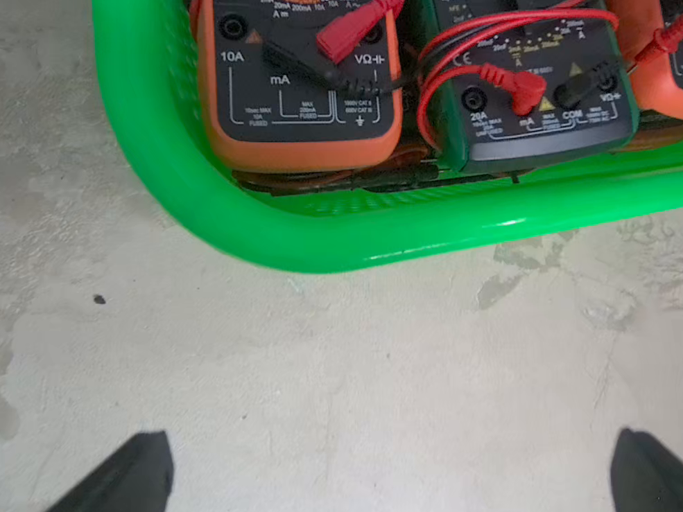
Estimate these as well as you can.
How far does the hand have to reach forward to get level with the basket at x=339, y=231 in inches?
2.6
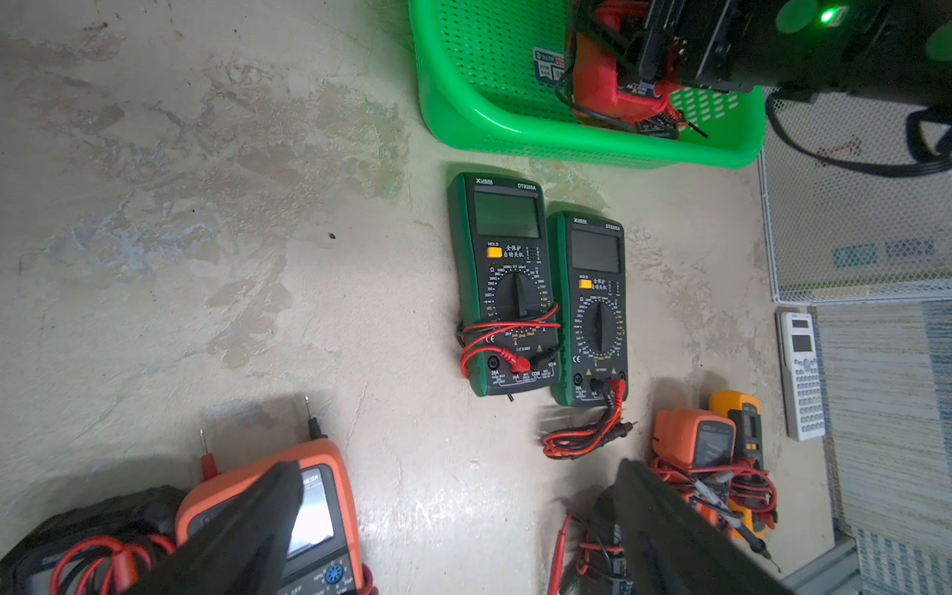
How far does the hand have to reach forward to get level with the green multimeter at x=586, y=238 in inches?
9.4
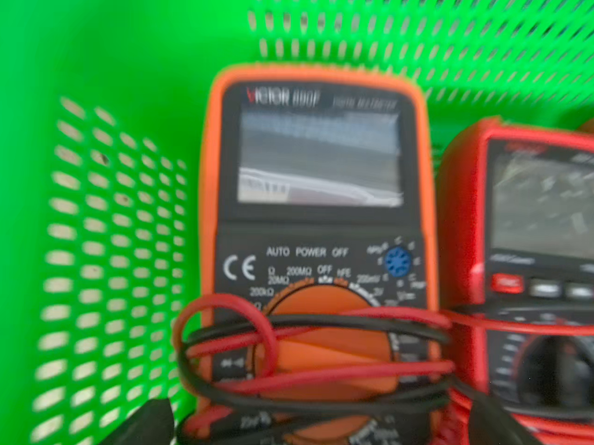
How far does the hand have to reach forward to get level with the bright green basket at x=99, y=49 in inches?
2.1
